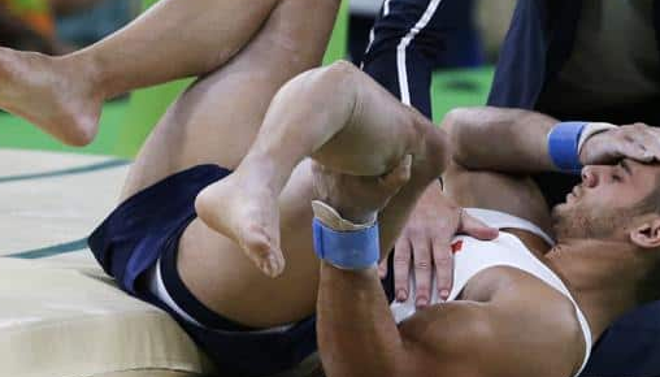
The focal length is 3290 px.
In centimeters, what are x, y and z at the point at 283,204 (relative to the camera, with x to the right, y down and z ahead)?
(-6, 2, 420)

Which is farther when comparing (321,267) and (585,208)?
(585,208)

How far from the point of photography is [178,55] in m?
4.91

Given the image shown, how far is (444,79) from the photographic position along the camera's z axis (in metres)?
13.4

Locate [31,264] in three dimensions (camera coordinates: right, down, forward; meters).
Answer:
(-0.45, 0.12, 5.00)

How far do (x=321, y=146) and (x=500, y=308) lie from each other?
600mm

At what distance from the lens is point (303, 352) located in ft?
14.5

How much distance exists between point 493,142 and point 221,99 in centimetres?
50

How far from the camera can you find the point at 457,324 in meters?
4.10

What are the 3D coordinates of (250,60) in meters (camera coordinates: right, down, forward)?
(-0.12, -0.20, 5.06)

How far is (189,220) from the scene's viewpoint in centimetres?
464

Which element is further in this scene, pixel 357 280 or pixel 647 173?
pixel 647 173

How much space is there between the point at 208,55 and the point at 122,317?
2.36 feet

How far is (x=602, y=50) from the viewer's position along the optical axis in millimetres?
5312

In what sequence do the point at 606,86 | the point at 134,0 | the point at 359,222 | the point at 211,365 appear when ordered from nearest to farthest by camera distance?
the point at 359,222, the point at 211,365, the point at 606,86, the point at 134,0

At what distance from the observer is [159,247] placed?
4.63m

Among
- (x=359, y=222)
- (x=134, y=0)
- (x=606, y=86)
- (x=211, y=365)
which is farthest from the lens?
(x=134, y=0)

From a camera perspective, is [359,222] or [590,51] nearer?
[359,222]

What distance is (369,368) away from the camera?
4072mm

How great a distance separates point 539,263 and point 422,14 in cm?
63

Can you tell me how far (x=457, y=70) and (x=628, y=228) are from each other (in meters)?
9.53

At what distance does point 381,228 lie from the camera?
12.9 ft

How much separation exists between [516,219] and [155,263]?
632 millimetres
